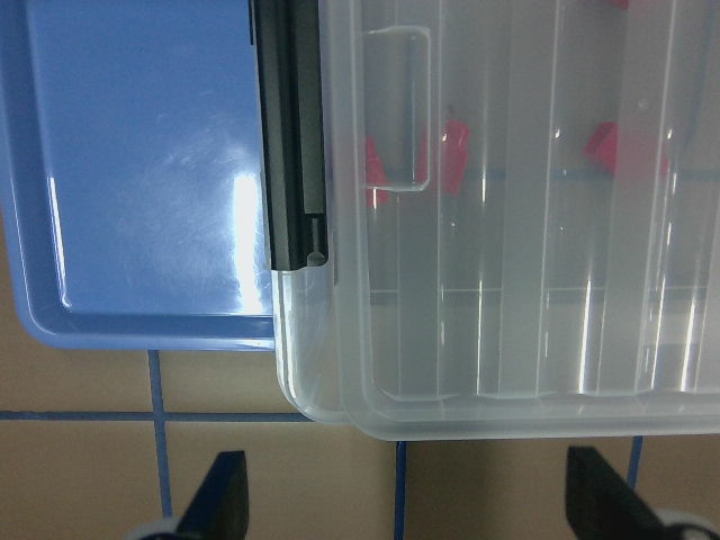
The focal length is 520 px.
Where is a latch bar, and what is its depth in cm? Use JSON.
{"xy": [290, 134], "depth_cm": 27.6}
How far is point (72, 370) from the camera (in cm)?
49.4
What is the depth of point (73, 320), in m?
0.470
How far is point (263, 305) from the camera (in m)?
0.477
